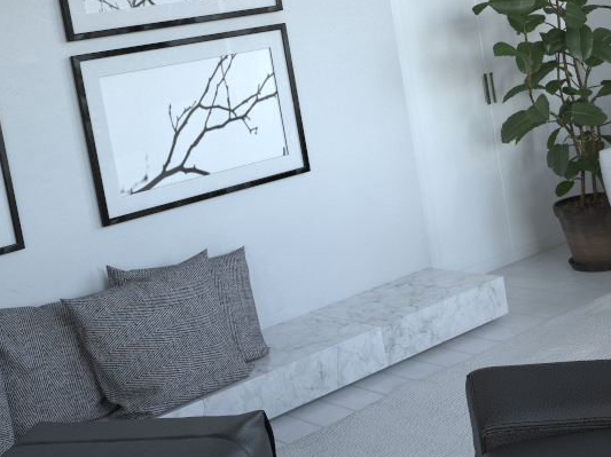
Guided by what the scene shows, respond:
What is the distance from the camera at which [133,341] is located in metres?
2.85

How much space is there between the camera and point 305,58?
139 inches

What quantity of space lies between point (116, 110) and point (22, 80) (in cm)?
30

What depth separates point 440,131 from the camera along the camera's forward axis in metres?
4.07

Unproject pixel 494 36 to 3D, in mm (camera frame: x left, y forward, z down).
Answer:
(-801, 4228, -813)

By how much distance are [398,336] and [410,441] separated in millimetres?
617

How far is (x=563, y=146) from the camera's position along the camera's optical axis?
12.7ft

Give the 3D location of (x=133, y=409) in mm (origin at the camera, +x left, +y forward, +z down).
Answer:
(463, 2812, 485)

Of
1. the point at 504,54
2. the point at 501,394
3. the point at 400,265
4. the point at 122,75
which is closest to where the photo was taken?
the point at 501,394

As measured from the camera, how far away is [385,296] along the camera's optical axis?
11.9 feet

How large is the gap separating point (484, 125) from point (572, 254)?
639mm

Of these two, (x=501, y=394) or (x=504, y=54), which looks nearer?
(x=501, y=394)

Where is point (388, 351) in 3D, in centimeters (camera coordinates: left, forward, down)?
(-27, 330, 39)

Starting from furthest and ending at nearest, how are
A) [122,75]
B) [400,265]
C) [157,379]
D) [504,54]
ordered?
[400,265]
[504,54]
[122,75]
[157,379]

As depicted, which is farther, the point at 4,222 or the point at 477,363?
the point at 477,363

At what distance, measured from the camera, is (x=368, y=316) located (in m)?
3.41

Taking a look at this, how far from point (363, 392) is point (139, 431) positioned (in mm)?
1179

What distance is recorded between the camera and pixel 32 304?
118 inches

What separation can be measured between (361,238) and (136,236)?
904mm

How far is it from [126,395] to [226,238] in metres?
0.71

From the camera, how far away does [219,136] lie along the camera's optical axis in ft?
10.9

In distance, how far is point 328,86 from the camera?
3.59 metres

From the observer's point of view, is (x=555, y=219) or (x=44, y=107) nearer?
(x=44, y=107)
